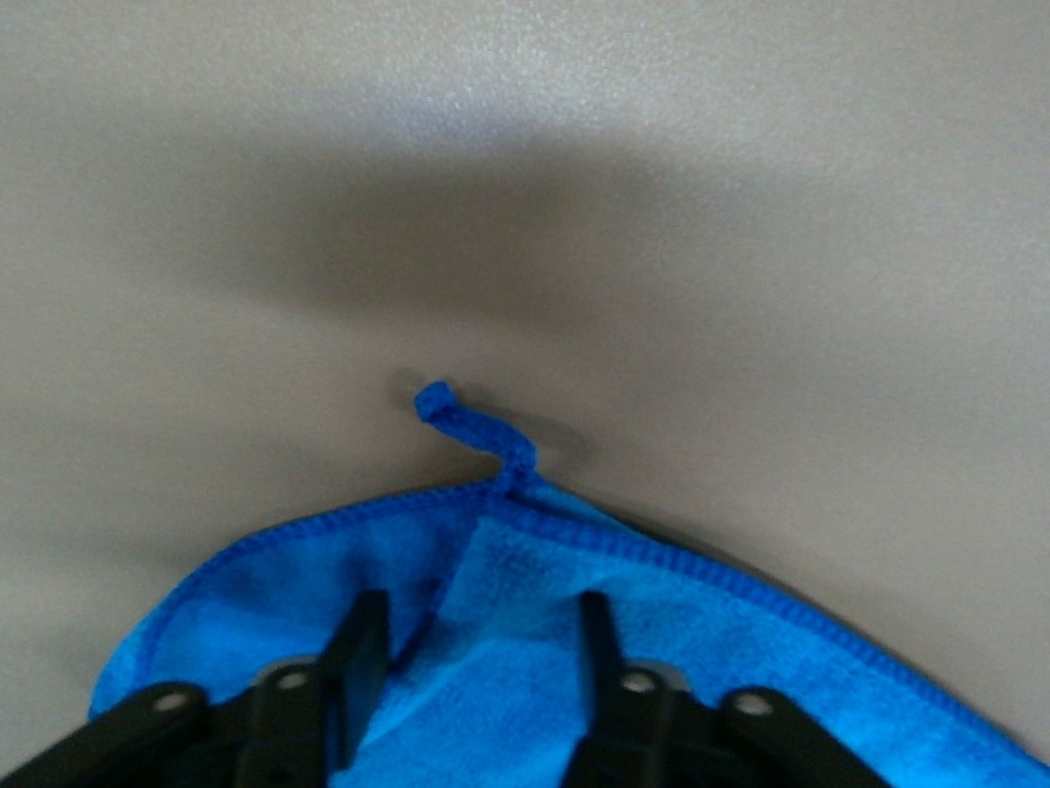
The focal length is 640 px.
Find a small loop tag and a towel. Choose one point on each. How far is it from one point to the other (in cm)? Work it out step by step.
Small loop tag: at (486, 434), depth ~ 14.3 cm
Towel: at (486, 562), depth ~ 14.4 cm
Offset in the image plane ~ 2.9 cm
Depth offset = 14.4 - 14.3 = 0.1 cm
Straight-line distance = sqrt(offset in the image plane**2 + depth offset**2) = sqrt(2.9**2 + 0.1**2) = 2.9 cm
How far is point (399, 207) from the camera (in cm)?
13.3
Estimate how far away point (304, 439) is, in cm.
15.1
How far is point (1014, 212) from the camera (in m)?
0.13
